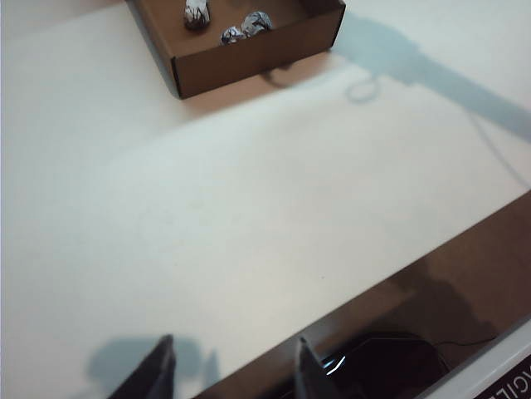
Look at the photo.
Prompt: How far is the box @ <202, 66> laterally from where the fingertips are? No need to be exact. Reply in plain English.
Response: Approximately 0.07 m left.

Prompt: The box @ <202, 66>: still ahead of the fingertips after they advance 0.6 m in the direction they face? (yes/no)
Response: No

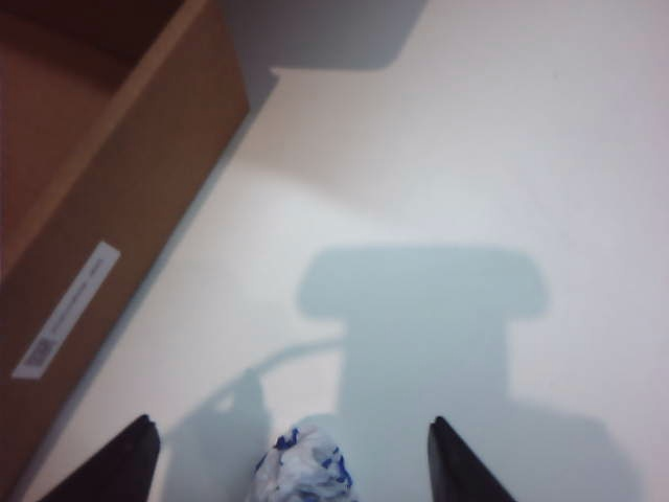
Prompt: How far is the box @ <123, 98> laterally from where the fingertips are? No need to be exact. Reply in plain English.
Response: Approximately 0.05 m left.

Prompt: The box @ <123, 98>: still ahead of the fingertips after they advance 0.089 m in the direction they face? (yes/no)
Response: No

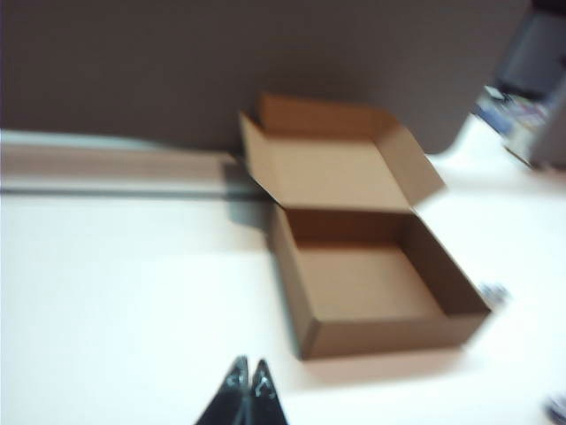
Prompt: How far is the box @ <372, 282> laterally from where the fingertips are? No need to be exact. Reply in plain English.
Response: Approximately 0.11 m right.

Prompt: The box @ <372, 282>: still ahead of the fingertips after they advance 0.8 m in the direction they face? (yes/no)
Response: No

